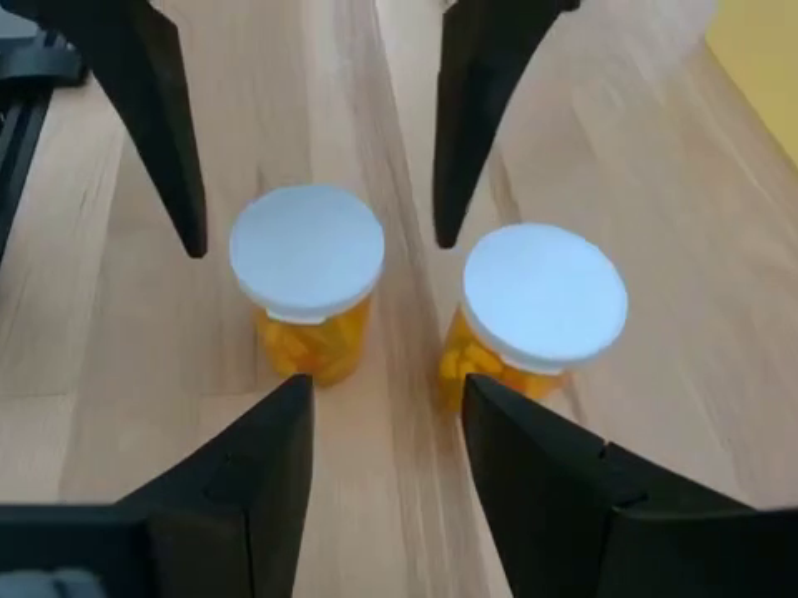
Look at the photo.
Aligning the TCP with the white cap at column 308, row 233 requires a shift to the left.
Only counting the approach direction, the white cap at column 308, row 233 is forward of the fingertip plane by 0.06 m.
